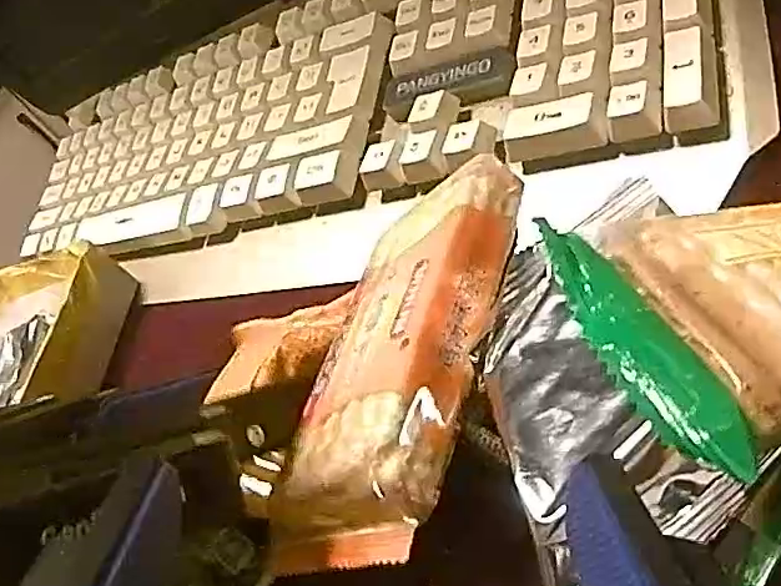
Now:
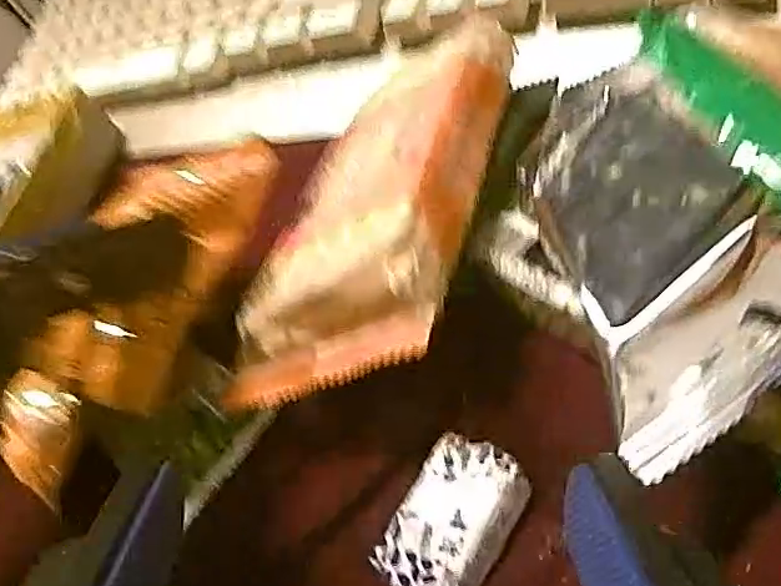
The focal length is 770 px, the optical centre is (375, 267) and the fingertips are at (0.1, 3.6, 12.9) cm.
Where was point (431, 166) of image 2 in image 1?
[428, 335]
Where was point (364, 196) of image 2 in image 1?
[369, 373]
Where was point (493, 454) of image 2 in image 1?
out of view
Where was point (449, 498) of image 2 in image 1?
out of view
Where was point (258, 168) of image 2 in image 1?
[277, 353]
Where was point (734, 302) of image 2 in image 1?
[653, 482]
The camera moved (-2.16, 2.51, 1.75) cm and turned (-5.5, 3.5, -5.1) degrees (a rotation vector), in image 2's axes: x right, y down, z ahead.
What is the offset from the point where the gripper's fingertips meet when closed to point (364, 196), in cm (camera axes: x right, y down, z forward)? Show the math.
In image 1: (369, 373)
Lens distortion: small
Without the rotation = (369, 373) rotated by (5.5, -3.5, 5.1) degrees = (316, 296)
Disparity in y = 296 - 196 = 100 px
Pixels from centre = 296 - 267 = 29 px
Depth = (focal length * move down - pixels from centre * move ahead) / disparity = (770 * 2.51 - 29 * 1.75) / 100 = (1932.7 - 50.75) / 100 = 1881.95 / 100 = 18.8 cm
Right of the camera = (x - centre x) * depth / focal length = (364 - 375) * 18.8 / 770 = -0.3 cm
Down from the camera = (y - centre y) * depth / focal length = (196 - 267) * 18.8 / 770 = -1.7 cm
From the fingertips = (right, down, depth) - fingertips = (-0.3, -1.7, 18.8) - (0.1, 3.6, 12.9) = (-0.4, -5.3, 5.9) cm
Would closing now pinch that exact spot? no
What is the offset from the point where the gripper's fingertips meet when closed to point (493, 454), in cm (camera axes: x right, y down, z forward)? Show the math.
In image 1: out of view, so can't triangulate
Depth ~ 16.1 cm
Right of the camera = (x - centre x) * depth / focal length = (493 - 375) * 16.1 / 770 = 2.5 cm
Down from the camera = (y - centre y) * depth / focal length = (454 - 267) * 16.1 / 770 = 3.9 cm
From the fingertips = (right, down, depth) - fingertips = (2.5, 3.9, 16.1) - (0.1, 3.6, 12.9) = (2.4, 0.3, 3.2) cm
Would closing now pinch that exact spot? no
